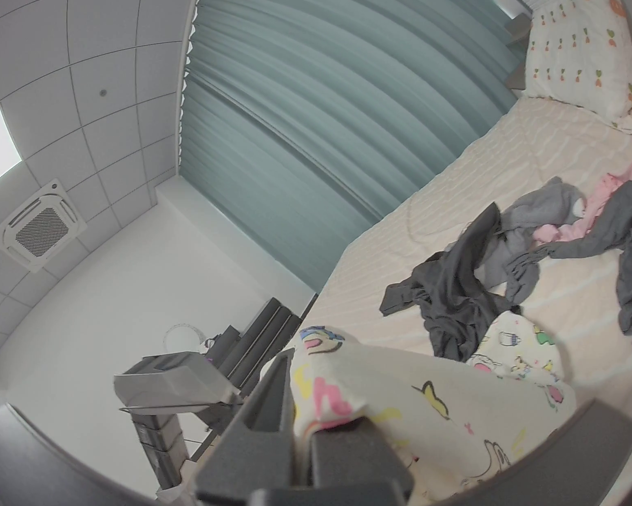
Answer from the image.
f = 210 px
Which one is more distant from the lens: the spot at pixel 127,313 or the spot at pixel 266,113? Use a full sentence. Of the spot at pixel 127,313 and the spot at pixel 266,113, the more remote from the camera is the spot at pixel 127,313.
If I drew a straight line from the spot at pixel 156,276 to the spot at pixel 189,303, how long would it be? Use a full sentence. In the real scene, the spot at pixel 156,276 and the spot at pixel 189,303 are separated by 0.62 m, point to point.
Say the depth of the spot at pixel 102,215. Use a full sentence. Measured from the camera, the spot at pixel 102,215 is 1.90 m away.
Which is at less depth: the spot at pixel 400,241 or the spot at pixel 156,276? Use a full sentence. Weighing the spot at pixel 400,241 against the spot at pixel 156,276 for camera distance, the nearer is the spot at pixel 400,241.
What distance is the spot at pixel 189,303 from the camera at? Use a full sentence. From where the picture was taken, the spot at pixel 189,303 is about 2.52 m away.
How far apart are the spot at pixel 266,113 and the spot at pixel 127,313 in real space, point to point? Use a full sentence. The Euclidean distance from the spot at pixel 266,113 to the spot at pixel 127,313 measures 2.91 m.
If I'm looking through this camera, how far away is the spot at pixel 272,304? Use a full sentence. Looking through the camera, the spot at pixel 272,304 is about 2.76 m away.
